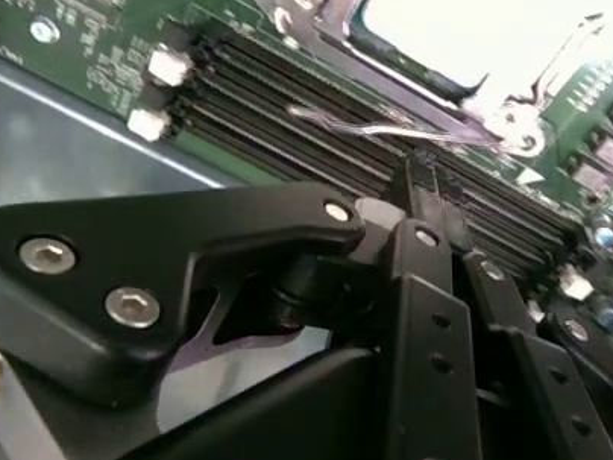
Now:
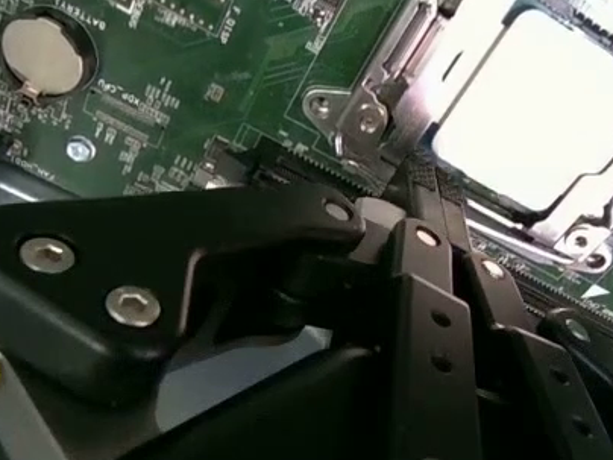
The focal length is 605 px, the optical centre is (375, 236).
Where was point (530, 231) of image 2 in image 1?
[462, 110]
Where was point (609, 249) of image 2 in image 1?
[539, 132]
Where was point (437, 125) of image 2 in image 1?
out of view
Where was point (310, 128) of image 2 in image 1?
[253, 7]
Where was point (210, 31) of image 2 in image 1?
out of view
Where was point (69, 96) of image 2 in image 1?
out of view
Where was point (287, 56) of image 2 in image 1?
out of view
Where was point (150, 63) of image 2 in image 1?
out of view
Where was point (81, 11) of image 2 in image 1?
out of view
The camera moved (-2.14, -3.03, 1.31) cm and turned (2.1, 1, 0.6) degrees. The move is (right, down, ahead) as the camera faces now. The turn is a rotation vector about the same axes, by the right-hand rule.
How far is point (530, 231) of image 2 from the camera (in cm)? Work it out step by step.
In image 1: (462, 110)
Lens distortion: small
With the camera's turn undone = (462, 110) rotated by (-2.1, -1, -0.6) degrees = (449, 132)
Parallax in y = 132 - 231 = -99 px
Pixels from centre = 132 - 236 = -104 px
Depth = (focal length * move down - pixels from centre * move ahead) / parallax = (605 * (-3.03) - (-104) * 1.31) / (-99) = (-1833.15 - (-136.24)) / (-99) = -1696.91 / (-99) = 17.1 cm
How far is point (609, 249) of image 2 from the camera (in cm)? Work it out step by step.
In image 1: (539, 132)
Lens distortion: small
With the camera's turn undone = (539, 132) rotated by (-2.1, -1, -0.6) degrees = (526, 153)
Parallax in y = 153 - 249 = -96 px
Pixels from centre = 153 - 236 = -83 px
Depth = (focal length * move down - pixels from centre * move ahead) / parallax = (605 * (-3.03) - (-83) * 1.31) / (-96) = (-1833.15 - (-108.73)) / (-96) = -1724.42 / (-96) = 18.0 cm
